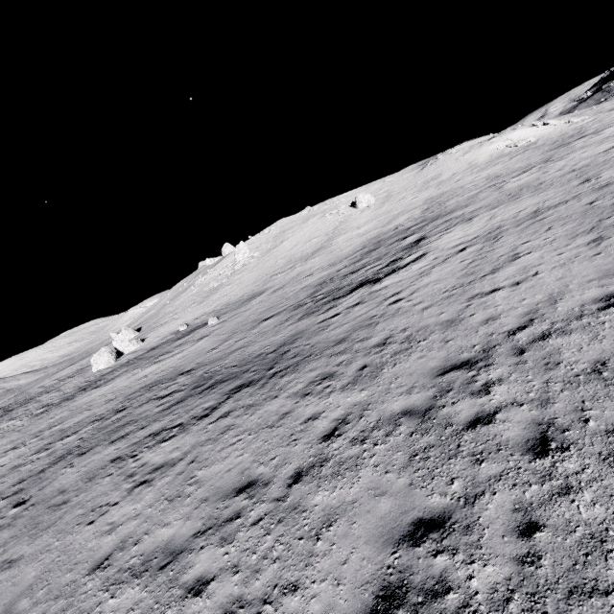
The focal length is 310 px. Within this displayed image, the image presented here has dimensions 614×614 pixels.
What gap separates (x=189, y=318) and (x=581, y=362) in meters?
41.1

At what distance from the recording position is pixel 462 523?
431cm

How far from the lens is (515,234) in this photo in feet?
48.3

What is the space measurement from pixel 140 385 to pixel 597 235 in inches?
998

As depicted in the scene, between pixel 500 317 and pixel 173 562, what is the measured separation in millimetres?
9786

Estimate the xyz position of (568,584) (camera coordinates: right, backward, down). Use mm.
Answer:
(2812, -3303, 2988)

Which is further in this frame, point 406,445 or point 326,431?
point 326,431

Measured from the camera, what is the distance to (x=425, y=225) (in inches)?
1060

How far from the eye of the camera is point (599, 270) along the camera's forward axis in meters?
8.73

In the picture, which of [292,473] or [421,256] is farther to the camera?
[421,256]

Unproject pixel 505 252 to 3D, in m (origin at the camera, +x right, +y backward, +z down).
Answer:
(8.49, -13.16, -2.32)

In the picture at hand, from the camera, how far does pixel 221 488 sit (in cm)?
733

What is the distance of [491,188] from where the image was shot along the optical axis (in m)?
28.7

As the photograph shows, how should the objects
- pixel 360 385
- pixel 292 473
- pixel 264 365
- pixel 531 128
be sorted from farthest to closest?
pixel 531 128, pixel 264 365, pixel 360 385, pixel 292 473

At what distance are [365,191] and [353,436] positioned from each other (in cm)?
5999

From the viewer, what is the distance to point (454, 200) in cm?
3138

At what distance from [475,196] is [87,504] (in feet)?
112

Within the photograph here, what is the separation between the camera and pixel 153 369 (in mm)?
24031

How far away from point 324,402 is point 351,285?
12.1 metres

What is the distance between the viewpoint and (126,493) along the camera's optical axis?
9062mm

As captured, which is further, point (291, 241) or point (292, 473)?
point (291, 241)

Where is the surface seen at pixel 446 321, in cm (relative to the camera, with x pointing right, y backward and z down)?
(451, -991, 48)

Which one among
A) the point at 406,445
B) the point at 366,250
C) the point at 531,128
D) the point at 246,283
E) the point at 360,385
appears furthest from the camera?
the point at 531,128
